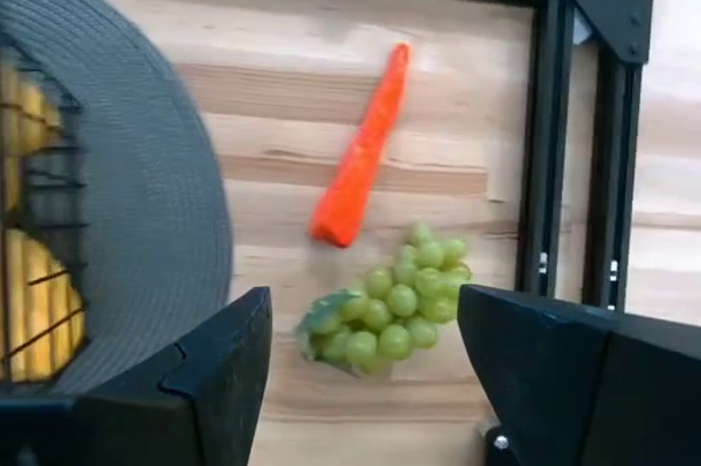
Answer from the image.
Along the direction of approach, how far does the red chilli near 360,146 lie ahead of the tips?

Around 20.1 cm forward.

